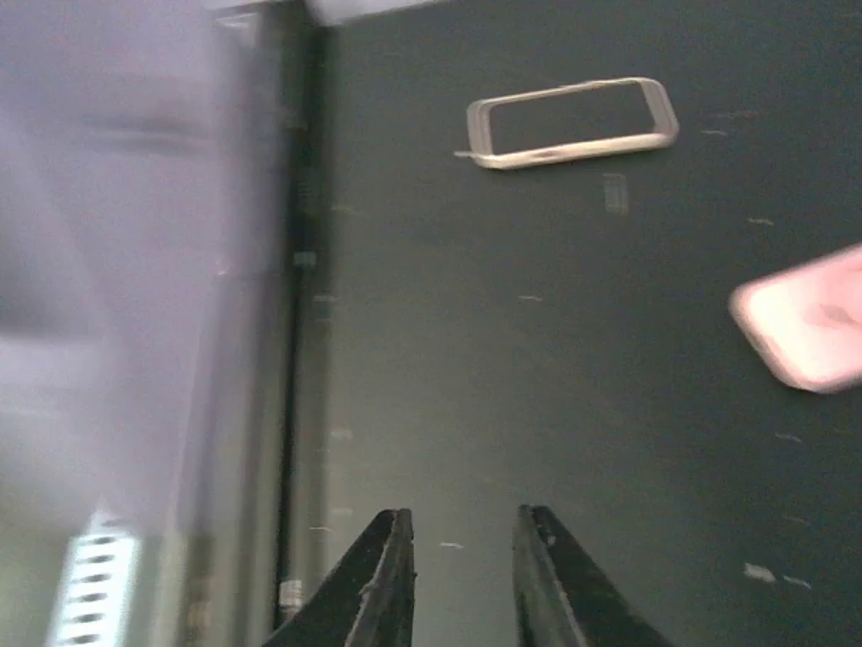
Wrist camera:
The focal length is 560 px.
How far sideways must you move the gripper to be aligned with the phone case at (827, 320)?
Should be 226 millimeters right.
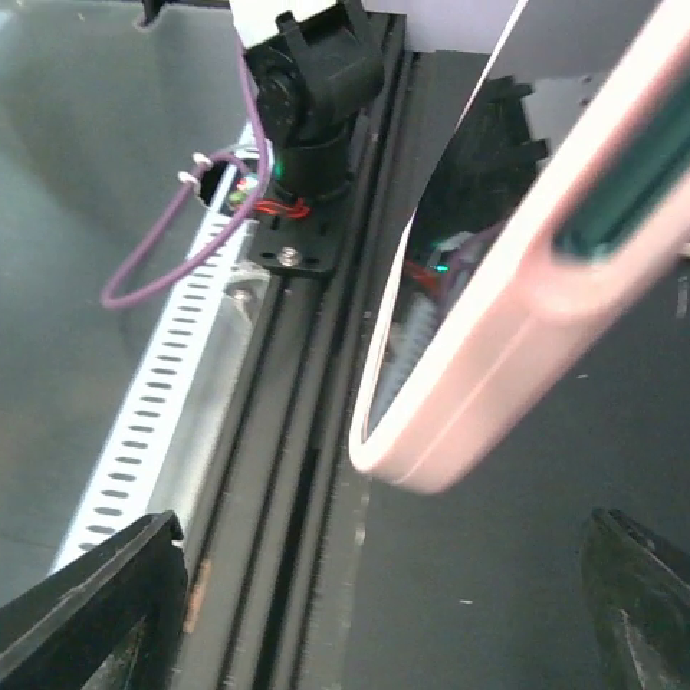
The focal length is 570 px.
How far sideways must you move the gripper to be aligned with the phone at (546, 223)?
Should be 11 millimeters right.
